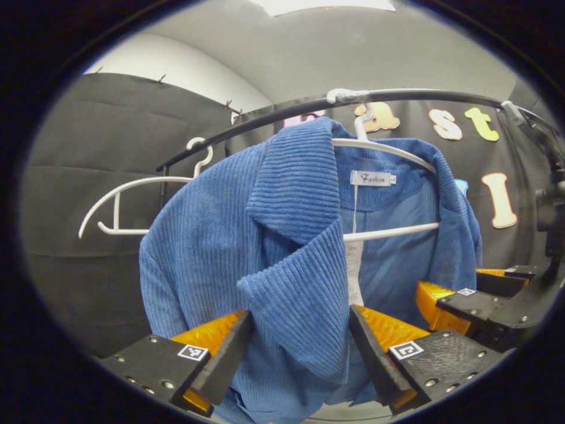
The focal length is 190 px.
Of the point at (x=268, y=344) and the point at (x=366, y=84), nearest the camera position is the point at (x=268, y=344).
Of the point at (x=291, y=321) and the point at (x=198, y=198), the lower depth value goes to the point at (x=291, y=321).
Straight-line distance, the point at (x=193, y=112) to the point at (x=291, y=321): one hundred thirty centimetres.
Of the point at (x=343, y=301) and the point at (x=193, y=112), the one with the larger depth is the point at (x=193, y=112).
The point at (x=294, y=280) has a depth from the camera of ten centimetres.
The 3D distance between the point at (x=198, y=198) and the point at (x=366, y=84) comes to two hundred ninety-four centimetres.
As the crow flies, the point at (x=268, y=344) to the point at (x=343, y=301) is seven centimetres.
